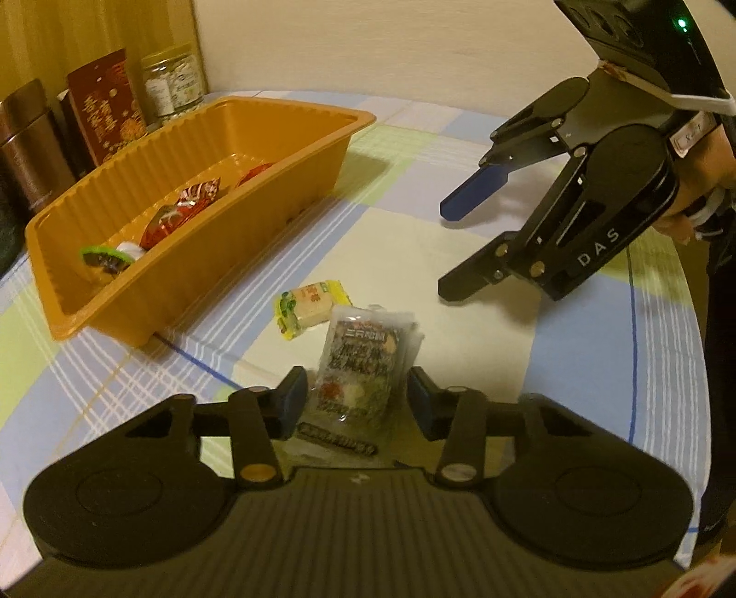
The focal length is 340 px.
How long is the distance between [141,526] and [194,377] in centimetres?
15.0

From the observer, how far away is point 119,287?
13.6 cm

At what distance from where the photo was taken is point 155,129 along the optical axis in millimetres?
470

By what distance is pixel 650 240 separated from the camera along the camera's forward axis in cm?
23.6

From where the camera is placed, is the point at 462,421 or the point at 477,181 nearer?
the point at 462,421

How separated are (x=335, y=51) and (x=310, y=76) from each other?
2.69 inches

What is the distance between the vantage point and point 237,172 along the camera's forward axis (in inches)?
12.85

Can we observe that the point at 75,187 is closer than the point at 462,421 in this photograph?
No

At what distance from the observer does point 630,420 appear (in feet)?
0.453

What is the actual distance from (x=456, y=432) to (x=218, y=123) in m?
0.380

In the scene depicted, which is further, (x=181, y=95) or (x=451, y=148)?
(x=181, y=95)

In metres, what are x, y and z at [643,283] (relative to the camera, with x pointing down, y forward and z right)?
(-0.007, 0.203, 0.224)

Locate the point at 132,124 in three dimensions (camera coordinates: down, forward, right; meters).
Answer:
(-0.252, 0.389, -0.342)

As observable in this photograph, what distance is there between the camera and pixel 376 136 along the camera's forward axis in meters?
0.366

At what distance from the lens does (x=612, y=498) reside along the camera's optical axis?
0.042 metres

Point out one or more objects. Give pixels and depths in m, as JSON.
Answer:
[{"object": "desk", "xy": [460, 239], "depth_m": 0.241}]

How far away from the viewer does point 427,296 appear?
0.207 m

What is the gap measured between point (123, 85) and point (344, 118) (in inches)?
14.77
